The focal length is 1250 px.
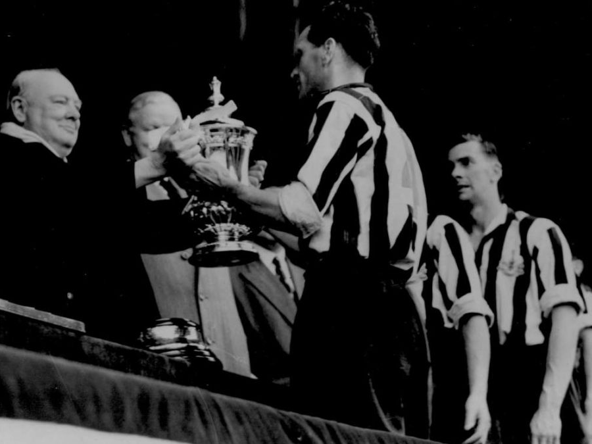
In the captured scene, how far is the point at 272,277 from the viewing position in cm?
690

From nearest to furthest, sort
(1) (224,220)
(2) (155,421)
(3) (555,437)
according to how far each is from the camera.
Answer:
(2) (155,421) → (1) (224,220) → (3) (555,437)

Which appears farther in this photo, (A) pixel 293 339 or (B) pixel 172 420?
(A) pixel 293 339

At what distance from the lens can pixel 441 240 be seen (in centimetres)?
785

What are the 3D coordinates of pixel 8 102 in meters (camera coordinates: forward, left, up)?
(5.96, 1.37, 0.57)

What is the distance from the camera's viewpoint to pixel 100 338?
19.0 feet

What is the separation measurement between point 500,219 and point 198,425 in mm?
3314

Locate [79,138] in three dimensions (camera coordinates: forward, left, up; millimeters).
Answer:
(6245, 1087, 419)

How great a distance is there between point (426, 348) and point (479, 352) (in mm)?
483

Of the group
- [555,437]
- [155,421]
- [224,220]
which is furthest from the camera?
[555,437]

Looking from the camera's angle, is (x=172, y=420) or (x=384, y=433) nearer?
(x=172, y=420)

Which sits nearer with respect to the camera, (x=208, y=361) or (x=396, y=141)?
(x=208, y=361)

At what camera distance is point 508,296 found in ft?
26.3

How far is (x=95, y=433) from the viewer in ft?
16.8

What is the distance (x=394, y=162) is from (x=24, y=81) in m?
2.36

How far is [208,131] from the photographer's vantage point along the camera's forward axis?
666cm

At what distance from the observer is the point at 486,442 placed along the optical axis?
761cm

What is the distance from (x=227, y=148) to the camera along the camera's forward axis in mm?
6698

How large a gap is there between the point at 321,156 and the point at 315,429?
5.37ft

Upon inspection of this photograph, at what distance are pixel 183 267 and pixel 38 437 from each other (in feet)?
5.90

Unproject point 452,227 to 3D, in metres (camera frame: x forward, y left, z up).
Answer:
(7.94, -1.00, -0.03)

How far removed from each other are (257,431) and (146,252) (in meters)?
1.16

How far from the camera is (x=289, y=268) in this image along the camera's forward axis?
694 centimetres
